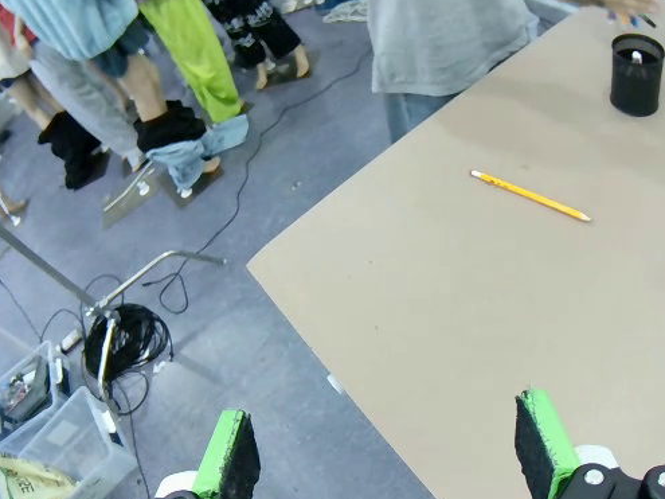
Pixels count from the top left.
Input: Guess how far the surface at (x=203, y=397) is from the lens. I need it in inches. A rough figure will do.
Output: about 66 inches
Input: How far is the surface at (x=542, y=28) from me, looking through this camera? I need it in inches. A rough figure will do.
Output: about 85 inches
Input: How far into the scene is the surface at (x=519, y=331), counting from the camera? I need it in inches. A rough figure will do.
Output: about 20 inches
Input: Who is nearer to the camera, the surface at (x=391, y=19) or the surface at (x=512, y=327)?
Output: the surface at (x=512, y=327)
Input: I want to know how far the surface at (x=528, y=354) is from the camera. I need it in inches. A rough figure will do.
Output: about 19 inches
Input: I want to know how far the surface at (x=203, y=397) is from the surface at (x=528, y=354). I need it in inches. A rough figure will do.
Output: about 56 inches
